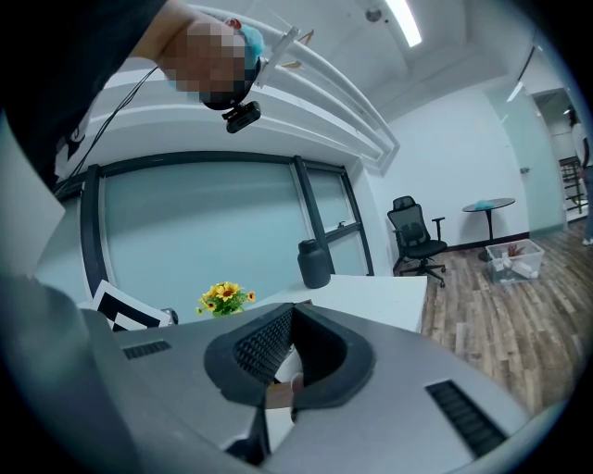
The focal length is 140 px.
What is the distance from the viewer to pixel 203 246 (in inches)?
32.46

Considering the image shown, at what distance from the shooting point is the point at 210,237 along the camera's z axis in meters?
0.861

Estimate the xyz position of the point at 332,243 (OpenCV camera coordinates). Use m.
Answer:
(0.416, 0.093, 1.520)

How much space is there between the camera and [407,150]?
1.815 meters

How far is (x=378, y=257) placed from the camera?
5.833ft

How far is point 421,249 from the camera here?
4.397 ft

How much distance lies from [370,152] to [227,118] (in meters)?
2.632

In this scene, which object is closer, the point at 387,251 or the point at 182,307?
the point at 182,307

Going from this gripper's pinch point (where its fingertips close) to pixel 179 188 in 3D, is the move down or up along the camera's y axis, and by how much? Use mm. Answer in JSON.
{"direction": "up", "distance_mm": 375}

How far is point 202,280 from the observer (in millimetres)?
786

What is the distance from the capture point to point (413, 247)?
1.525m

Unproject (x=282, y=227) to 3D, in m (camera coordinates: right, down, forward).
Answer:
(-0.108, -0.072, 1.204)

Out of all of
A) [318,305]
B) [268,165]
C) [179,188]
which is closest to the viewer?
[318,305]

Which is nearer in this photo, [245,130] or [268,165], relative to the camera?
[245,130]

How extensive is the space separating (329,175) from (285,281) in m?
1.436

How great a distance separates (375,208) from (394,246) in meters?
0.759

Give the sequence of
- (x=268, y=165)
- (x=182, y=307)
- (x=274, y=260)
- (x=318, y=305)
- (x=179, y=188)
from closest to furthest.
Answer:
(x=318, y=305)
(x=182, y=307)
(x=179, y=188)
(x=274, y=260)
(x=268, y=165)

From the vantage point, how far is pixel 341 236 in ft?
5.220

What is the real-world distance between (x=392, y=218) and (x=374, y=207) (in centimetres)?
38.3

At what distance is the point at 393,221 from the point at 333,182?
1.040 m

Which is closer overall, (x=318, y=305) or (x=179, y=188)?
(x=318, y=305)

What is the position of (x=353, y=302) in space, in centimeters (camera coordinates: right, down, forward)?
(19.6, 22.2, 42.0)

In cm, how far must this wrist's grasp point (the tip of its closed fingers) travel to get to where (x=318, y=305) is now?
43.1

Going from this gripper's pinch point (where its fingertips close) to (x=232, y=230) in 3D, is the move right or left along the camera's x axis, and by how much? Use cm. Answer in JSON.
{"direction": "left", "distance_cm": 44.0}

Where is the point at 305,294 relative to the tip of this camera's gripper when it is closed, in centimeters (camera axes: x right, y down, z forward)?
(5.4, 20.8, 47.9)

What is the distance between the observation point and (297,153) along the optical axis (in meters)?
1.272

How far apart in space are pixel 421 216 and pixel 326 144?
1637 mm
